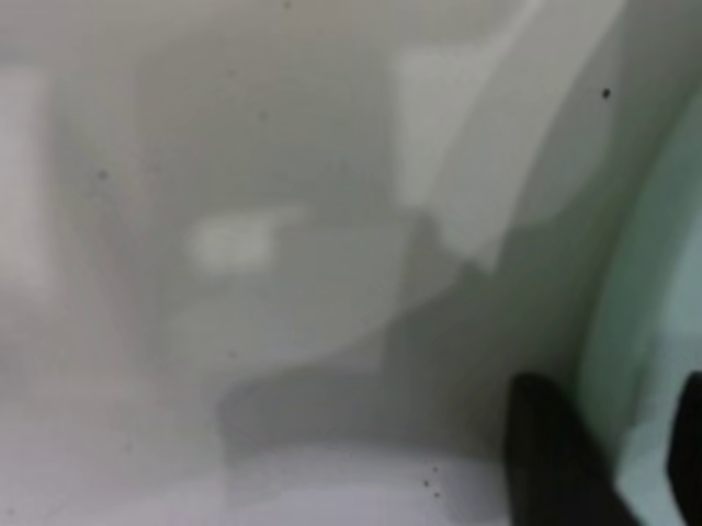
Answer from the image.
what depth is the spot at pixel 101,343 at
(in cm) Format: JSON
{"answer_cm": 10.1}
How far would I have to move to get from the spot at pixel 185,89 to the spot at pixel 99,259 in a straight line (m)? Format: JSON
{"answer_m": 0.027}
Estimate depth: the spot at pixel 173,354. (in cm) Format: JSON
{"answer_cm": 10.6}
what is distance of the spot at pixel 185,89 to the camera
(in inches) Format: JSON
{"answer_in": 3.7}
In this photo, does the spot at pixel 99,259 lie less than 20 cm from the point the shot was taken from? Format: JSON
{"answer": true}
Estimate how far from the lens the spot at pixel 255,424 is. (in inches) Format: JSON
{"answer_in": 4.5}
